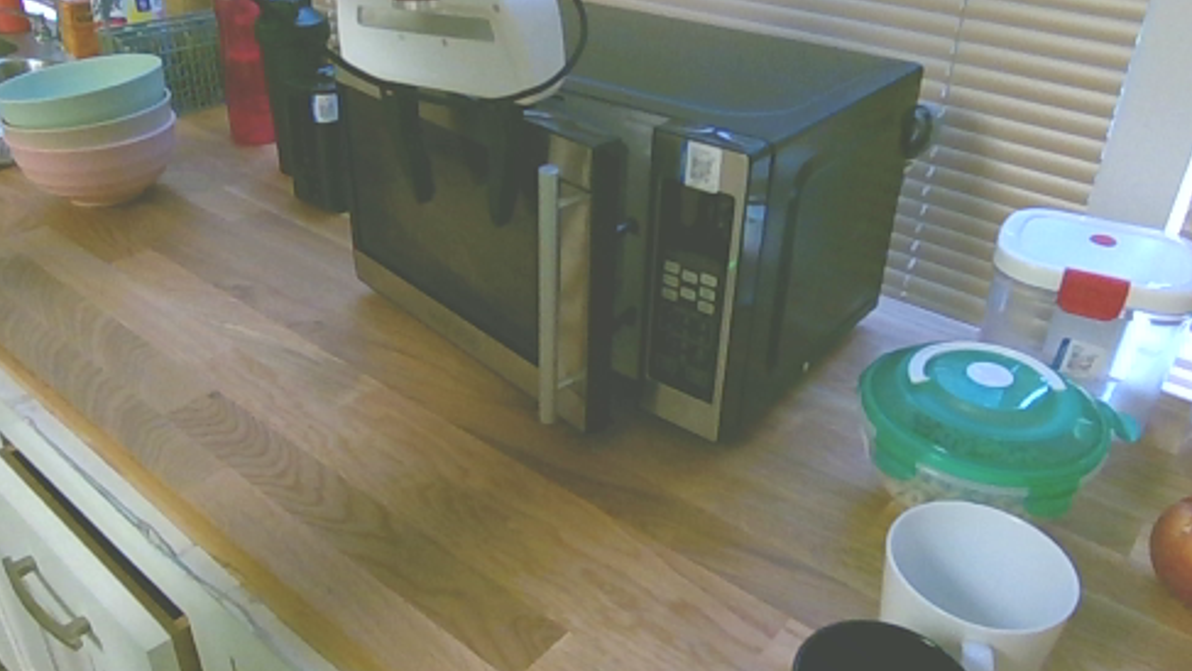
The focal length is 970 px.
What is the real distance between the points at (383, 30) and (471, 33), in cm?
9.3
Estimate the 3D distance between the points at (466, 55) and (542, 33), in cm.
6.1
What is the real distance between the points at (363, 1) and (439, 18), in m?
0.081
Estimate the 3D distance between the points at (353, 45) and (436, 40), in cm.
9.6
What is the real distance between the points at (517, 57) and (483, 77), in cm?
4.1
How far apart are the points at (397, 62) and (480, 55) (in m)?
0.089
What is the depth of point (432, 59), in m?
0.672
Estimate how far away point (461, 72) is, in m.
0.656
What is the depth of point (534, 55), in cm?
61.3
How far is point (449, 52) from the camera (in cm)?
65.7
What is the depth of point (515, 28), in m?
0.600
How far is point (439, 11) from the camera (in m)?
0.650
